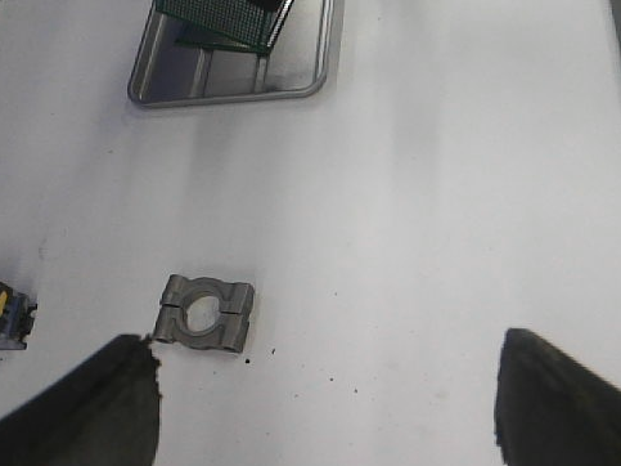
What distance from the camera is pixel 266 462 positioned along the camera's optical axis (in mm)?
317

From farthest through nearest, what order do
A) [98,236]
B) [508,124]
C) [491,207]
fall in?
[98,236] → [508,124] → [491,207]

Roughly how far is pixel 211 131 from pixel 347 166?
10.3 centimetres

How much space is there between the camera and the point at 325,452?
0.312 metres

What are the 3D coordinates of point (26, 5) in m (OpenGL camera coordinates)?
(-0.242, 0.194, -0.544)

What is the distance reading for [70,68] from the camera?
1.618 feet

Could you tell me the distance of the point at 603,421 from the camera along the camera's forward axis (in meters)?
0.081

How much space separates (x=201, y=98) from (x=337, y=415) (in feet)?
0.777

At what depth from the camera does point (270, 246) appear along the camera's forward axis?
37.6cm

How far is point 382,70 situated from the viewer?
0.421 meters

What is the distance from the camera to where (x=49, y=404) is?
8.8 centimetres

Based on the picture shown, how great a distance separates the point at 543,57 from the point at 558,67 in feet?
0.041

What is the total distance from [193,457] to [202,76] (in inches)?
10.26

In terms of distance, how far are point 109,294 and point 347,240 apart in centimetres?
14.8

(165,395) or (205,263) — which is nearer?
(165,395)

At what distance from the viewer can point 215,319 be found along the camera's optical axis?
358 millimetres

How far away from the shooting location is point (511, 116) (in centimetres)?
38.0

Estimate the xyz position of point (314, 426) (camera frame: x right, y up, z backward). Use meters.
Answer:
(0.002, -0.098, -0.320)

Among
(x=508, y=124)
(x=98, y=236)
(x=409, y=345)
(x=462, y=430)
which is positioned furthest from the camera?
(x=98, y=236)

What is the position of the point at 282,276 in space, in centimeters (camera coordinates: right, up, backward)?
(-1.6, -2.5, -36.5)

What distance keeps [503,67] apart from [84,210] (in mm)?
288

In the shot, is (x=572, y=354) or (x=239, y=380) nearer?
(x=572, y=354)
